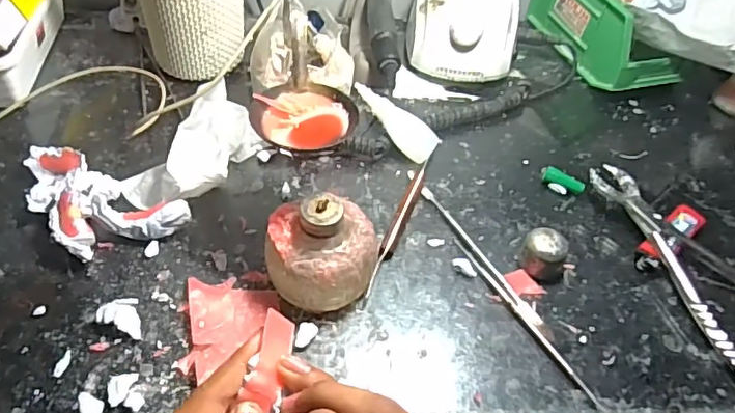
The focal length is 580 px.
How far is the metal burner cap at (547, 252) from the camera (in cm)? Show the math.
Edges: (545, 227), (545, 284)
Real span across the line of sight: about 4.2 cm
Span in the image = 284 - 227 = 57 px
Depth = focal length * real span / span in the image = 580 * 4.2 / 57 = 42.7 cm
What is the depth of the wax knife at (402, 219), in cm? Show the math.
Edges: (430, 155), (363, 307)
Real span across the line of sight: about 13.2 cm
Span in the image = sqrt((430 - 363)^2 + (307 - 155)^2) = 166 px
Depth = focal length * real span / span in the image = 580 * 13.2 / 166 = 46.1 cm
